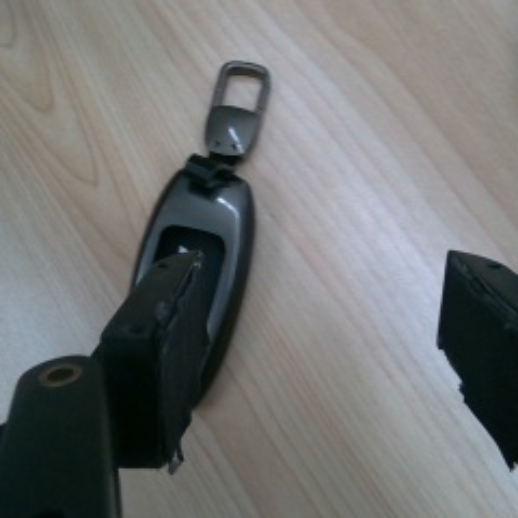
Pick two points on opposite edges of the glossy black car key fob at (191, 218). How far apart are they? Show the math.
Real size ≈ 3.6 cm
Opposite edges: (156, 209), (252, 235)
Apparent size = √((252 - 156)² + (235 - 209)²) = 99 px
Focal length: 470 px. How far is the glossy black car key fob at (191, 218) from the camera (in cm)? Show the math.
Depth = focal length · real size / apparent size = 470 · 3.6 / 99 = 17.1 cm
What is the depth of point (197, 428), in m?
0.18
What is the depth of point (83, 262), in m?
0.19
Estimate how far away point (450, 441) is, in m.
0.17
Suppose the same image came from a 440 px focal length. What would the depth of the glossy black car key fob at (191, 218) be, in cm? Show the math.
Depth = focal length · real size / apparent size = 440 · 3.6 / 99 = 16.0 cm
